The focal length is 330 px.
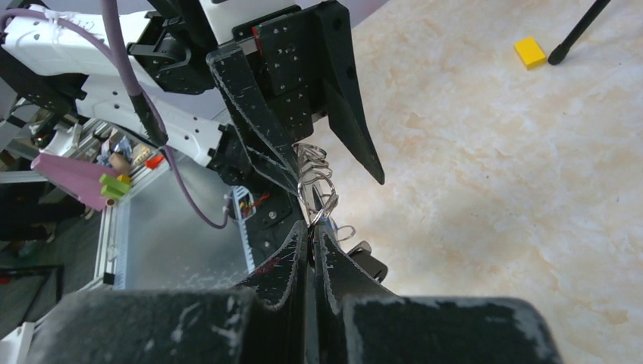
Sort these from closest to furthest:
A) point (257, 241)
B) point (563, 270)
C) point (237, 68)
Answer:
point (237, 68) < point (563, 270) < point (257, 241)

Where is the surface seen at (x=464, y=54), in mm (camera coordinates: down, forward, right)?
(-218, 548, 240)

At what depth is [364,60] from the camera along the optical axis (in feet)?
2.191

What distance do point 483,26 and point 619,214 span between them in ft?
1.195

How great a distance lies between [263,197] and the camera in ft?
2.032

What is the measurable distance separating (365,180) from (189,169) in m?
0.487

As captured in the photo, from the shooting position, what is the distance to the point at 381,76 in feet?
2.048

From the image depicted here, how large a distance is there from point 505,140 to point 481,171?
0.055m

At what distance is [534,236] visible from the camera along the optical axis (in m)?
0.383

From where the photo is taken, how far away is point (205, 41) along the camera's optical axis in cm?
26.9

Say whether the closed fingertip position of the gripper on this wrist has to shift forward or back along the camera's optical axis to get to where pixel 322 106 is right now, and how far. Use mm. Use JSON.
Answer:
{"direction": "forward", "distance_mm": 92}

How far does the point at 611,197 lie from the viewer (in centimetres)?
36.1

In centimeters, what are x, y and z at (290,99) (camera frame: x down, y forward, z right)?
(-5.8, 22.3, -2.2)

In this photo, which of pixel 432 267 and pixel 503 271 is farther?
pixel 432 267

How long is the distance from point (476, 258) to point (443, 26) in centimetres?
43.0

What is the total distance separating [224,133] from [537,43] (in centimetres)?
49.2

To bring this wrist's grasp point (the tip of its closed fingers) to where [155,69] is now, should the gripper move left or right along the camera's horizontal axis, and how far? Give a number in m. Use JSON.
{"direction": "left", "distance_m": 0.157}

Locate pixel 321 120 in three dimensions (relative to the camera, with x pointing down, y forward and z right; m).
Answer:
(-0.126, 0.652, 0.000)

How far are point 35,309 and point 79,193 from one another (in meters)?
2.504

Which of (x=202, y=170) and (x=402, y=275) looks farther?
(x=202, y=170)

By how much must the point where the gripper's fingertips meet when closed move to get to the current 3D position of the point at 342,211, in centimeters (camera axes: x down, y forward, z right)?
(2.3, 38.8, 3.8)

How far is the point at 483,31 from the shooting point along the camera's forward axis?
0.548 m

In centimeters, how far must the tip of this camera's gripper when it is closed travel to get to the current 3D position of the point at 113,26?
13.9

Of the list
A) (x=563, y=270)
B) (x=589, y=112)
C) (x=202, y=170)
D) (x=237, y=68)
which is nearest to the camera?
(x=237, y=68)

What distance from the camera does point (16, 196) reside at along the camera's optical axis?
8.994 ft

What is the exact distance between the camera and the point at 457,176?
46.2 centimetres
